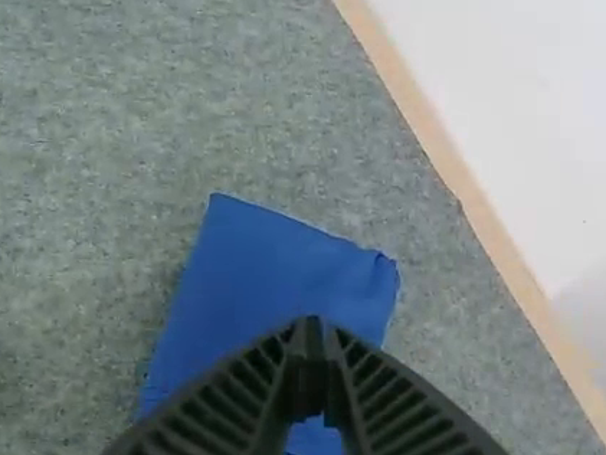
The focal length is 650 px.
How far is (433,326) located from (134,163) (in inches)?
9.49

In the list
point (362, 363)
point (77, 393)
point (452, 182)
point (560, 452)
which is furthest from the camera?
point (452, 182)

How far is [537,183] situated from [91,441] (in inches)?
15.87

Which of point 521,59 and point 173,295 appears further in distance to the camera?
point 521,59

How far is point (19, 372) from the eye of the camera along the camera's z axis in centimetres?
35.8

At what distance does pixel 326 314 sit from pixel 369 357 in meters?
0.298

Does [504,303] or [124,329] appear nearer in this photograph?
[124,329]

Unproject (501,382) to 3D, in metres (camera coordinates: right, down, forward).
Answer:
(0.144, 0.112, 0.467)

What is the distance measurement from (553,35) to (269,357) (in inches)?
18.79

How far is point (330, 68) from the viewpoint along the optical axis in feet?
1.928

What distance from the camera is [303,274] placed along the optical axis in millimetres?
427

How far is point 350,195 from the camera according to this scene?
0.513 m

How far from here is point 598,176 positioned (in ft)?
1.673

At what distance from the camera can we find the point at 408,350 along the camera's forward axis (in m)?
0.451

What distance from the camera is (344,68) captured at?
59.4 cm

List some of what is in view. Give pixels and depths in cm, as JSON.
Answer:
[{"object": "folded blue shirt", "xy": [261, 275], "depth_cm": 41.5}, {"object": "pale wall", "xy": [583, 58], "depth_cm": 49.7}]

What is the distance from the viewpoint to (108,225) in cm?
42.4

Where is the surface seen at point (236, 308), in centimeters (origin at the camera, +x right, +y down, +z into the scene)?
(-3.9, 4.9, 39.5)
